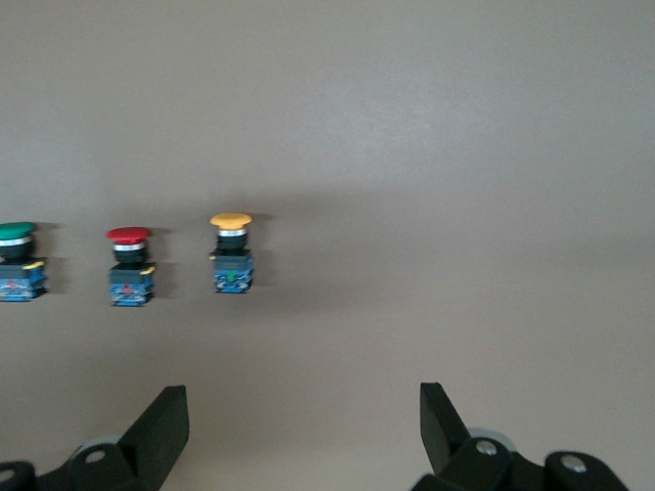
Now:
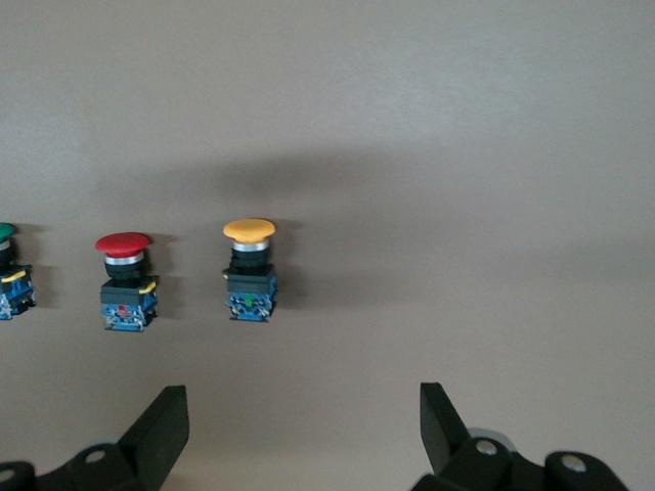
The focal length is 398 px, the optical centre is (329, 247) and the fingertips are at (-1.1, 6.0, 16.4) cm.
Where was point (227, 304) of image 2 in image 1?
[213, 281]
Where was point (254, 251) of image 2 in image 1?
[235, 236]
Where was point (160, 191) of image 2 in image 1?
[158, 193]
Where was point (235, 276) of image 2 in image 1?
[220, 257]
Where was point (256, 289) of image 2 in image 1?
[237, 267]
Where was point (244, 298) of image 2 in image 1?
[227, 275]
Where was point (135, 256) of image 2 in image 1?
[138, 244]
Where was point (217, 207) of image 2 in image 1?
[205, 205]
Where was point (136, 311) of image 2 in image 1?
[138, 289]
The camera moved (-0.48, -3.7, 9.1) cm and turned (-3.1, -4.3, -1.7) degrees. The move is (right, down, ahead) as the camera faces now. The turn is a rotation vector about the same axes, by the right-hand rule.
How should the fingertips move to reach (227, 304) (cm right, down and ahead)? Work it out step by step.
Same point in image 1: (213, 281)
Lens distortion: small
Without the rotation = (213, 281) rotated by (3.1, 4.3, 1.7) degrees = (244, 256)
Shift in y = 256 − 304 = -48 px
Pixels from centre = 256 − 247 = 9 px
Depth = (focal length × move down − pixels from centre × move ahead) ÷ shift = (398 × (-3.7) − 9 × 9.1) ÷ (-48) = (-1472.6 − 81.9) ÷ (-48) = -1554.5 ÷ (-48) = 32.4 cm
Right of the camera = (x − centre x) × depth ÷ focal length = (227 − 329) × 32.4 ÷ 398 = -8.3 cm
Down from the camera = (y − centre y) × depth ÷ focal length = (304 − 247) × 32.4 ÷ 398 = 4.6 cm
Offset = (right, down, depth) − fingertips = (-8.3, 4.6, 32.4) − (-1.1, 6.0, 16.4) = (-7.2, -1.4, 16.0) cm
Between the fingers? no
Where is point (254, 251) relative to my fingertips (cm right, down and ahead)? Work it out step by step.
Same point in image 1: (235, 236)
Lens distortion: small
Without the rotation = (235, 236) rotated by (3.1, 4.3, 1.7) degrees = (266, 212)
Shift in y = 212 − 251 = -39 px
Pixels from centre = 212 − 247 = -35 px
Depth = (focal length × move down − pixels from centre × move ahead) ÷ shift = (398 × (-3.7) − (-35) × 9.1) ÷ (-39) = (-1472.6 − (-318.5)) ÷ (-39) = -1154.1 ÷ (-39) = 29.6 cm
Right of the camera = (x − centre x) × depth ÷ focal length = (254 − 329) × 29.6 ÷ 398 = -5.6 cm
Down from the camera = (y − centre y) × depth ÷ focal length = (251 − 247) × 29.6 ÷ 398 = 0.3 cm
Offset = (right, down, depth) − fingertips = (-5.6, 0.3, 29.6) − (-1.1, 6.0, 16.4) = (-4.5, -5.7, 13.2) cm
Between the fingers? no
